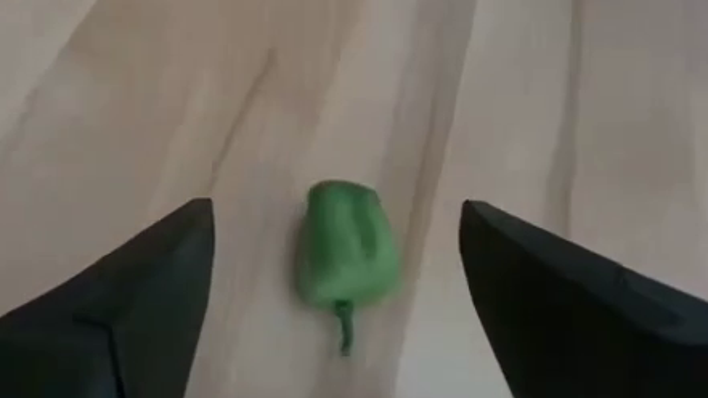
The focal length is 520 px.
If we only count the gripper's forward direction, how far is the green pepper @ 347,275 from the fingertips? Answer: 20 mm
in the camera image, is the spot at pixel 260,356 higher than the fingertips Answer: no
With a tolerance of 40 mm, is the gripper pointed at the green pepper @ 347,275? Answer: yes
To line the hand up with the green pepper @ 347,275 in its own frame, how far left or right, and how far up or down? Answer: right by 4 mm, then down by 27 mm
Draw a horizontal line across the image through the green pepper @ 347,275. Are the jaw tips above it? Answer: yes
